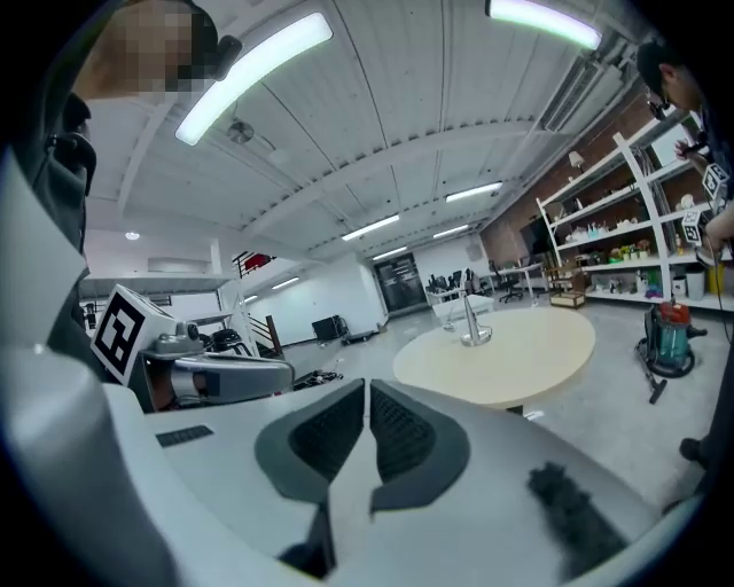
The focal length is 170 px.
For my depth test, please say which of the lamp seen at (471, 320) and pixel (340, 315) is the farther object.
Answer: Pixel (340, 315) lies farther out.
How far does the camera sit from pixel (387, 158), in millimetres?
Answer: Close to 1981 mm.
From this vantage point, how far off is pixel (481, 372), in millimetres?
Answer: The depth is 555 mm.
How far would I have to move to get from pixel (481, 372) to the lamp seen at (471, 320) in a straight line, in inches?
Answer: Somewhere around 12.1 in.
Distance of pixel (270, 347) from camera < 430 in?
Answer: yes
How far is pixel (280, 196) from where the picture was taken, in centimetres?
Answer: 229.8 cm.
